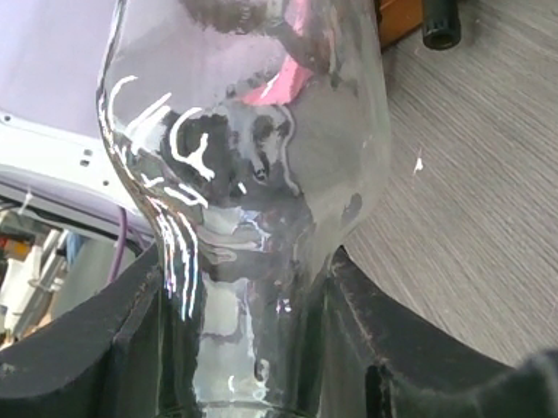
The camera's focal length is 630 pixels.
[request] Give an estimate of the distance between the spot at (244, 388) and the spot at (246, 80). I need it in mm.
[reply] Roughly 52 millimeters.
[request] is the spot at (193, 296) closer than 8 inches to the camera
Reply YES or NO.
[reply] YES
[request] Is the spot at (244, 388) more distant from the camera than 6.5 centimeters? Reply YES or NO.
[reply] YES
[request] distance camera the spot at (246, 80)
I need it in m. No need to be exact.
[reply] Approximately 0.11 meters.
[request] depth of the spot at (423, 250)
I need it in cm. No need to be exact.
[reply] Depth: 47 centimeters.
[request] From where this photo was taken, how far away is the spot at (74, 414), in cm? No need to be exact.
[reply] About 6 centimeters from the camera.
